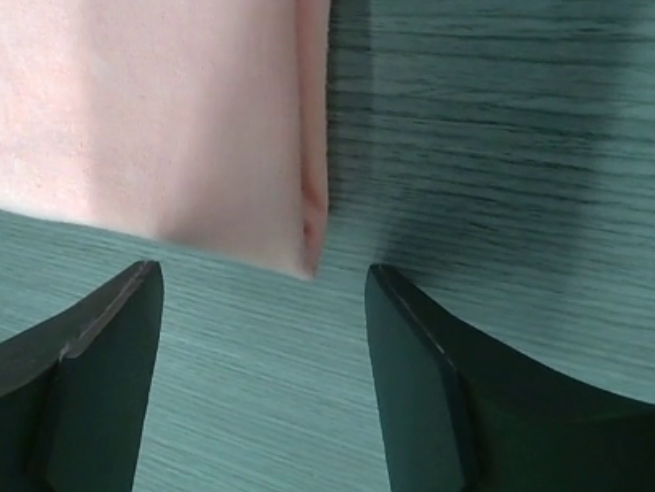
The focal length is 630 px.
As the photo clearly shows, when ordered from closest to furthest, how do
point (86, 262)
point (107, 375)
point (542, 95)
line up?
1. point (107, 375)
2. point (542, 95)
3. point (86, 262)

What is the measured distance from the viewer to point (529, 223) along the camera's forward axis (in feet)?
0.44

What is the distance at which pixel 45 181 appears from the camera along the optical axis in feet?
0.50

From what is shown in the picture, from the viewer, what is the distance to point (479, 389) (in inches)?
3.10

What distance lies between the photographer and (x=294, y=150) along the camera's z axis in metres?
0.13

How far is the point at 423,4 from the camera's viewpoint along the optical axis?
0.12 meters

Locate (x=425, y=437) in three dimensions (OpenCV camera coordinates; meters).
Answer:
(0.014, 0.028, 0.096)

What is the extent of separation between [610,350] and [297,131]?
0.266 feet

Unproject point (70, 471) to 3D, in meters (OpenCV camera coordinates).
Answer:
(-0.034, 0.030, 0.082)

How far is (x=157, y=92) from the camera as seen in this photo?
132 mm

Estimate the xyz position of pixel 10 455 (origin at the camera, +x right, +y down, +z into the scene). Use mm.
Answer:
(-33, 22, 64)

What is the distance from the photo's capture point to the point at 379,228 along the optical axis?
148 millimetres

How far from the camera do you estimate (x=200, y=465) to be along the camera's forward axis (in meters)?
0.22

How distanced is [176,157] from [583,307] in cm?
9.3

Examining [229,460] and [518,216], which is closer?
[518,216]

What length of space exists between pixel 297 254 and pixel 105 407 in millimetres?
54

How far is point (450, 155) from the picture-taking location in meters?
0.13

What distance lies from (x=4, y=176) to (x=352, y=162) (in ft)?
0.30

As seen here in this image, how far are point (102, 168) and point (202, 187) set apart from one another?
2.7cm

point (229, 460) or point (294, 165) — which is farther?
point (229, 460)

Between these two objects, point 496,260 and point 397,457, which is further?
point 496,260

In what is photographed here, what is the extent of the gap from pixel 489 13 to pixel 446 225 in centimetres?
4.5

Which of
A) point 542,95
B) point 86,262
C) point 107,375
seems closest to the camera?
point 107,375
